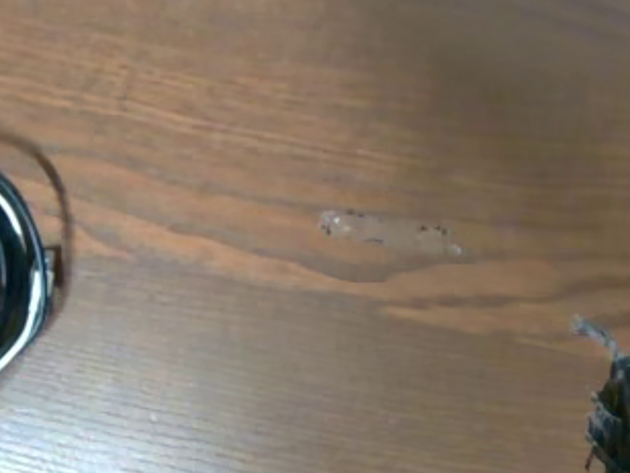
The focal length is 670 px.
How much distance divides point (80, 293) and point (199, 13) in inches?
7.09

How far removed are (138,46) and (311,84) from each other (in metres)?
0.107

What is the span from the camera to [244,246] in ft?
1.235

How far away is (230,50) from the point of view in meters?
0.389

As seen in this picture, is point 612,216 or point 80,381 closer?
point 80,381

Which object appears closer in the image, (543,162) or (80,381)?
(80,381)

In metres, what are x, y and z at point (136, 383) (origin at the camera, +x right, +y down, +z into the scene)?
(-0.098, 0.080, 0.362)

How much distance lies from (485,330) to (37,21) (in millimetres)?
318

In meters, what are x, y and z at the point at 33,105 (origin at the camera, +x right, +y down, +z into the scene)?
(-0.166, -0.077, 0.373)

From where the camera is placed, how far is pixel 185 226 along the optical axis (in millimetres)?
374

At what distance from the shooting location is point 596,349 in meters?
0.389

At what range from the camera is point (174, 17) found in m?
0.388

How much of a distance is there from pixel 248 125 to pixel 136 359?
147 millimetres

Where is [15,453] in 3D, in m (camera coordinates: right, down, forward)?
(-0.162, 0.117, 0.352)

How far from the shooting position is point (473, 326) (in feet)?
1.258

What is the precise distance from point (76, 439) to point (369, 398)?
6.30 inches

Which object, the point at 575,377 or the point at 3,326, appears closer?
the point at 3,326

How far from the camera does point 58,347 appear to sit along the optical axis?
360 millimetres

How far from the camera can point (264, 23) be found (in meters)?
0.393

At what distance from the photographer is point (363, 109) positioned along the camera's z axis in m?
0.392

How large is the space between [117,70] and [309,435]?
9.25 inches
